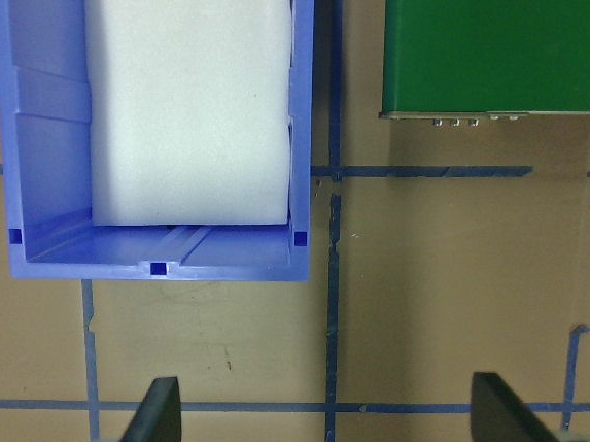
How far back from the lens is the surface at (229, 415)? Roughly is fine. 48 centimeters.
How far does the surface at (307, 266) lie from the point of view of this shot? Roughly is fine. 32 centimeters.
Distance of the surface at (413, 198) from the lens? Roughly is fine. 45 centimeters.
